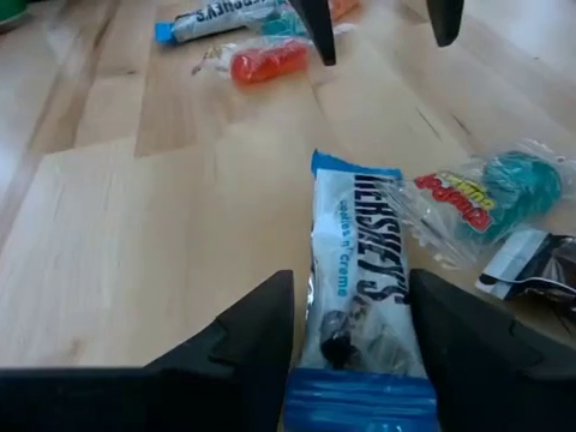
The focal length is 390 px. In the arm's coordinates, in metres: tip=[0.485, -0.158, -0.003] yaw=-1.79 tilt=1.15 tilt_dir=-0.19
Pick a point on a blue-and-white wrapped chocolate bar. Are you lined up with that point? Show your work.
Blue-and-white wrapped chocolate bar: pixel (353, 240)
Going straight down, the gripper lands at: (353, 287)
Offset right in the image ≈ 0.000 m
Offset up in the image ≈ 0.007 m
Image right, in the arm's axes = (cos(yaw), sin(yaw)) = (cos(-1.79), sin(-1.79)) = (-0.217, -0.976)
Image up, in the arm's axes = (-sin(yaw), cos(yaw)) = (0.976, -0.217)
Move = offset right · image right + offset up · image up = 0.000 · (-0.217, -0.976) + 0.007 · (0.976, -0.217) = (0.007, -0.002) m
Goal = tip + move = (0.485, -0.158) + (0.007, -0.002) = (0.492, -0.160) m
Length of the move = √(0.007² + (-0.002)²) = 0.007 m
Lined up (within 0.02 m)? 0.007 < 0.02, so yes
